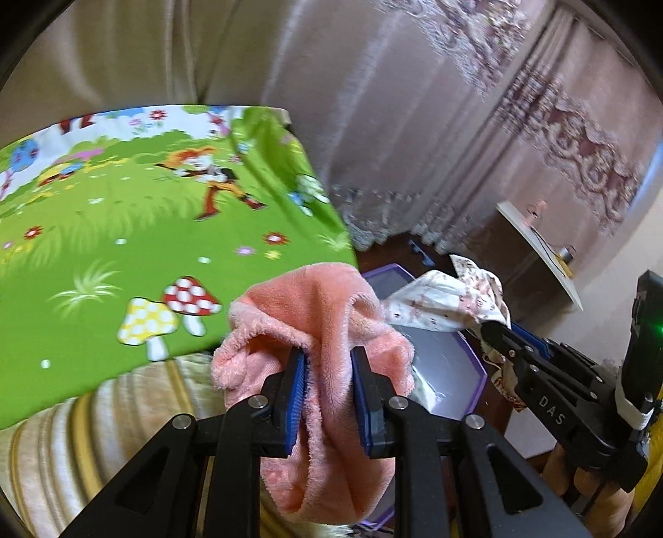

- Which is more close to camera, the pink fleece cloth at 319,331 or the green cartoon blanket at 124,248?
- The pink fleece cloth, I think.
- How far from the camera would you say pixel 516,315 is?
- It's roughly 1.500 m from the lens.
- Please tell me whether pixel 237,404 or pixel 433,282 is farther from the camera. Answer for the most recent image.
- Pixel 433,282 is deeper.
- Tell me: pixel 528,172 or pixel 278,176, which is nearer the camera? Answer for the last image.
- Pixel 278,176, it seems.
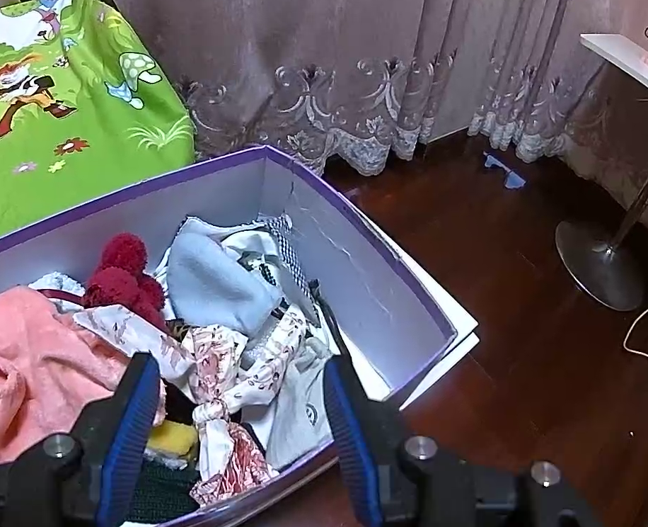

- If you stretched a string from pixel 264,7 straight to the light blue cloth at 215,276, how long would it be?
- Best guess: 0.679 m.
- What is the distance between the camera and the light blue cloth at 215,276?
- It's 0.347 m away.
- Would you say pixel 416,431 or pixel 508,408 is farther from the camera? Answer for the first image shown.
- Pixel 508,408, I'd say.
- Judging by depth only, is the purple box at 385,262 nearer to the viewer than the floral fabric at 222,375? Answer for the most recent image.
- No
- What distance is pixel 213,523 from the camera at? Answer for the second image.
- Around 0.221 m.
